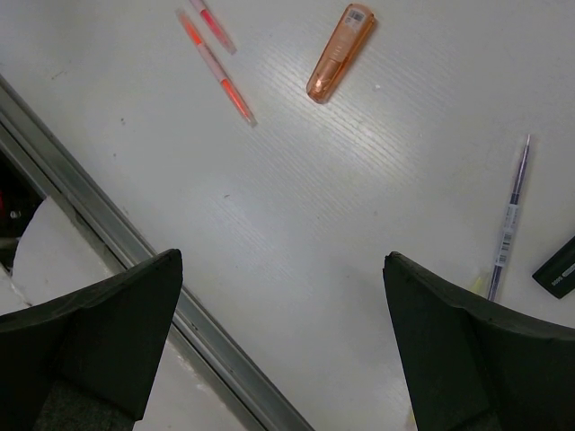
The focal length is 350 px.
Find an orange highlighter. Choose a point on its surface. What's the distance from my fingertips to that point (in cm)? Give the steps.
Where the fingertips would meet: pixel (281, 258), depth ≈ 14.9 cm
Orange highlighter: pixel (340, 53), depth ≈ 30.2 cm
Ahead = object depth − fingertip depth = 30.2 − 14.9 = 15.3 cm
Right of the fingertips ≈ 4.4 cm
Down from the fingertips ≈ -15.6 cm
Distance = √(ahead² + right² + down²) = √(15.3² + 4.4² + (-15.6)²) = 22.3 cm
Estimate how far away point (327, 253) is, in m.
0.325
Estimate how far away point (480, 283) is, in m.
0.280
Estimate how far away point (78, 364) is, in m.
0.079
